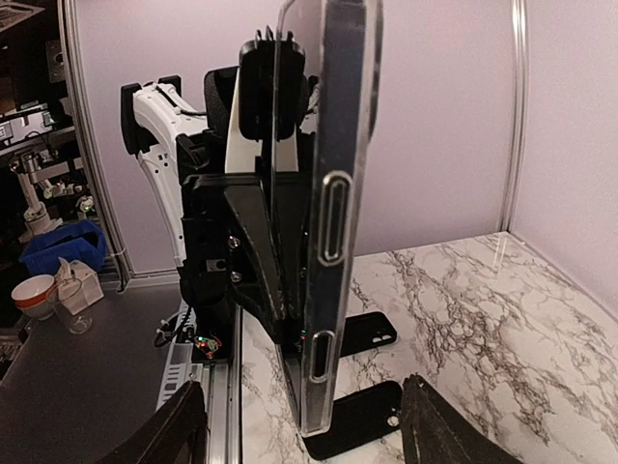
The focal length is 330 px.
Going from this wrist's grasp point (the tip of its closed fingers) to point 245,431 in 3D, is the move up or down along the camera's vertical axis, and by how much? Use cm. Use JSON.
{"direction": "down", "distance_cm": 21.4}

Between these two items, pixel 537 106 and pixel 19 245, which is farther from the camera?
pixel 19 245

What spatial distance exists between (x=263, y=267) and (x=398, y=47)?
26.79 inches

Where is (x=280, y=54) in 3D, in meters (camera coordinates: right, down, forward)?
(-0.009, -0.076, 0.132)

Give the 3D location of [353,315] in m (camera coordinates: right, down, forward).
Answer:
(0.095, 0.154, 0.580)

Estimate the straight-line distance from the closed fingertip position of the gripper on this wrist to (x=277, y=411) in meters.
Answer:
0.373

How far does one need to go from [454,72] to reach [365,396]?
2.301ft

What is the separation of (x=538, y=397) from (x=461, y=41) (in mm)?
741

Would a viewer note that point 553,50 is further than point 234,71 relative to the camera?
Yes

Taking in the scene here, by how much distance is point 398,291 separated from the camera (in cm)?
62.9

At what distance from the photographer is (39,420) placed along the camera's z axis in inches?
14.13

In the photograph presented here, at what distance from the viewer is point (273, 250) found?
5.54 inches

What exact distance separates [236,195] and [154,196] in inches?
24.09

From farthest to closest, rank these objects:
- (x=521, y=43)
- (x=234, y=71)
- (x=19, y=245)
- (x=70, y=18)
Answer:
(x=19, y=245) > (x=521, y=43) > (x=70, y=18) > (x=234, y=71)

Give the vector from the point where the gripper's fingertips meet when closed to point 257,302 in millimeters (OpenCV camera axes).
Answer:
(-22, -17, 63)

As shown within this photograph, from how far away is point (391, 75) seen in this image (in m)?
0.655

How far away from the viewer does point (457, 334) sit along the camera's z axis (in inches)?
19.70

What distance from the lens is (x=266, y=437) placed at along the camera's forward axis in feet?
1.217

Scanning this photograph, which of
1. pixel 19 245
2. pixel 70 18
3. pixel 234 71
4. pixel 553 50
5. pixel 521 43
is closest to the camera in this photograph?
pixel 234 71

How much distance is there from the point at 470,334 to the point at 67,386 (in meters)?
0.702

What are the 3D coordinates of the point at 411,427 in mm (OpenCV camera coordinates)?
(34, 60, 85)

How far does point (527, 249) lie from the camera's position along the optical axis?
701 millimetres

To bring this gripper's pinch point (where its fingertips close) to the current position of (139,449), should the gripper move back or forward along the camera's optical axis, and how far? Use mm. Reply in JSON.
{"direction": "back", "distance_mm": 38}

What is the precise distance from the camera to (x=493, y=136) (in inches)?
29.38

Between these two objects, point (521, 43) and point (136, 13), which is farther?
point (521, 43)

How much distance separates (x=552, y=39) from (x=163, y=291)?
1.076 m

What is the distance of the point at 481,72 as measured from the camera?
672 mm
